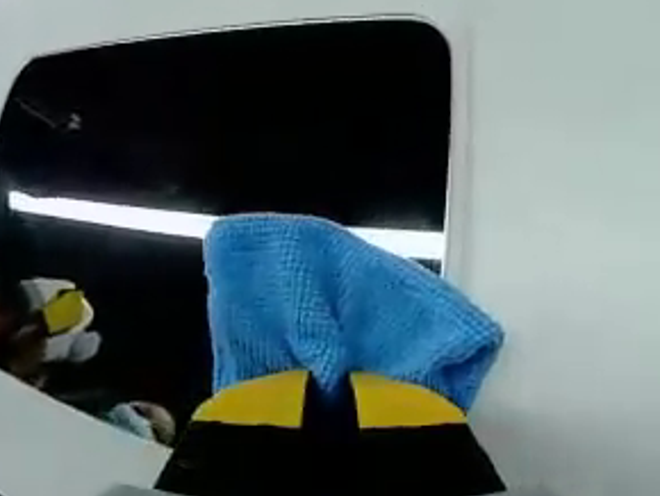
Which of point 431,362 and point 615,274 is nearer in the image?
point 431,362

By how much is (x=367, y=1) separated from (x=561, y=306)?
0.430ft

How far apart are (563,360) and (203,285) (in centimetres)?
11.5

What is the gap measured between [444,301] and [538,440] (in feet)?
0.192

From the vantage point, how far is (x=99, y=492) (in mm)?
153

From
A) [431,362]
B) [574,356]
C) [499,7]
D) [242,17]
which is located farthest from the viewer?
[242,17]

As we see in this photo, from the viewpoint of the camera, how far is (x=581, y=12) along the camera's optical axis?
5.65 inches

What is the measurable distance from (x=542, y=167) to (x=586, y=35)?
0.055m

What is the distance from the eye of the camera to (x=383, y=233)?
14.2 cm

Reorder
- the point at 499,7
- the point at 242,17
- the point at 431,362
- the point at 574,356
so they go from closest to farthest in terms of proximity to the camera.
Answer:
the point at 431,362
the point at 574,356
the point at 499,7
the point at 242,17

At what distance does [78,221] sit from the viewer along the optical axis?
17.8cm

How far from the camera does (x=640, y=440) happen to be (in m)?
0.114

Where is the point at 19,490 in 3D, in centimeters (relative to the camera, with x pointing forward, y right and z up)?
(16.4, -13.4, -11.8)

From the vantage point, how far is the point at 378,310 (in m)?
0.113

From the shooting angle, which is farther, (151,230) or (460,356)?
(151,230)

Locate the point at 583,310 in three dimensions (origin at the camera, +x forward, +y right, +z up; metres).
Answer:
(0.127, 0.074, -0.021)

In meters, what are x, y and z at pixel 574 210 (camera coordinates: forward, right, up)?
(0.133, 0.075, 0.009)

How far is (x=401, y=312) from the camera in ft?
0.365

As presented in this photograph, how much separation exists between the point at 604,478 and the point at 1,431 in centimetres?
23.6

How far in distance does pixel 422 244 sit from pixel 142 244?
0.099m

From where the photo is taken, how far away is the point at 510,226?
138mm

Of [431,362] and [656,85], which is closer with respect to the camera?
[431,362]

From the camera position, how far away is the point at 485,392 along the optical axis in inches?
5.14
